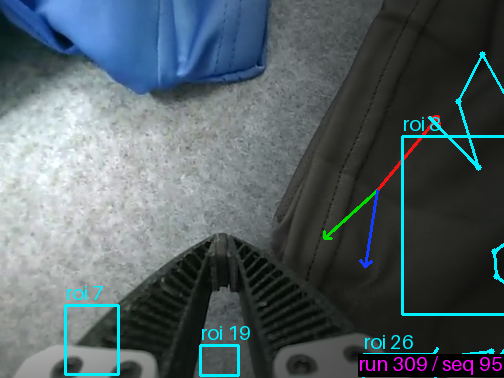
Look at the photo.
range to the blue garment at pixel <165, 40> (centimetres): 13
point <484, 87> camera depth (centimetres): 13
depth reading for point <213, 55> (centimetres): 14
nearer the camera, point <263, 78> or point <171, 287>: point <171, 287>
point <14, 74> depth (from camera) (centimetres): 16
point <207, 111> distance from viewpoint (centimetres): 15
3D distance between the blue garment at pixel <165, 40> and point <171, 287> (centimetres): 9
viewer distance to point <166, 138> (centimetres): 15
